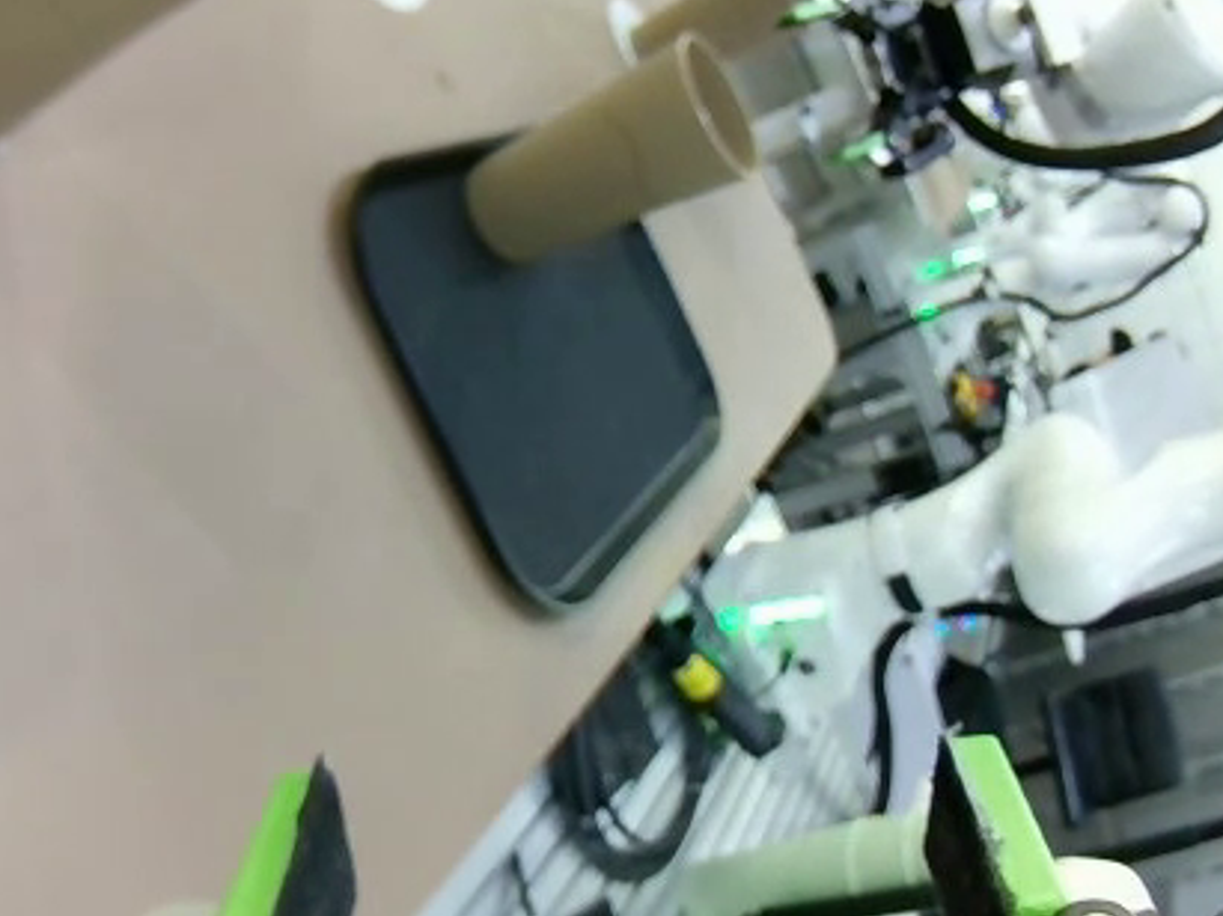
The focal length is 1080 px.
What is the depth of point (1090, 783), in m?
3.197
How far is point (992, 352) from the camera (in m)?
2.574
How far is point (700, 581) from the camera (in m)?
1.111
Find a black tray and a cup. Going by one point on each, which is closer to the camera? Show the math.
Black tray: at (557, 379), depth ≈ 65.8 cm
Cup: at (662, 138), depth ≈ 55.2 cm
Depths: 55.2 < 65.8
Closer to the camera: cup
